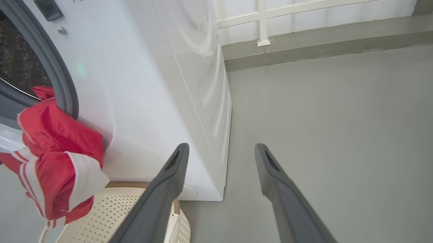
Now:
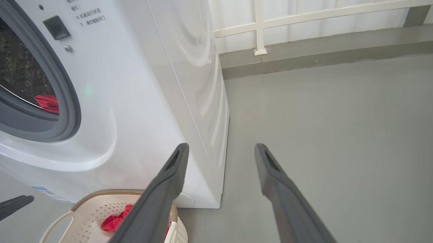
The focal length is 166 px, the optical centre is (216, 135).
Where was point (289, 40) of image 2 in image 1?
[293, 30]
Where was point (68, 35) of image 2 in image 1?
[61, 16]
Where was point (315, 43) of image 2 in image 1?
[320, 33]
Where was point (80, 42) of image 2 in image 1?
[73, 22]
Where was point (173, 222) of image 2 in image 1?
[175, 214]
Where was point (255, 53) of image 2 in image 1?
[258, 44]
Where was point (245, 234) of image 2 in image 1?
[249, 227]
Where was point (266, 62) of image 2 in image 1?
[269, 53]
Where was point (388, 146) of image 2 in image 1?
[396, 138]
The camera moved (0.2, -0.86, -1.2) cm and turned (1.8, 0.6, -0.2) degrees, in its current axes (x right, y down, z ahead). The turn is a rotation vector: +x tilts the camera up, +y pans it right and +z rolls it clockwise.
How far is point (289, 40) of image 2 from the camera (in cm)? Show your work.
In image 1: (293, 30)
Lens distortion: small
Corrected for the turn = (293, 30) rotated by (-1.8, -0.6, 0.2) degrees = (290, 38)
Parallax in y = 38 - 40 = -2 px, too small to triangulate
Depth by eye: about 110.9 cm
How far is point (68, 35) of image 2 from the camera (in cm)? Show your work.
In image 1: (61, 16)
Lens distortion: too large to triangulate
Depth by eye: about 18.3 cm
